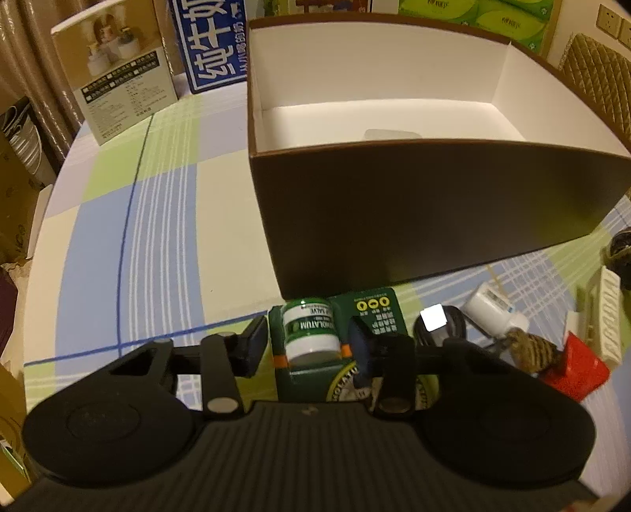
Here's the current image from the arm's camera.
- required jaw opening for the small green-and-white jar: 2.8 cm
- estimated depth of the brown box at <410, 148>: 9.6 cm
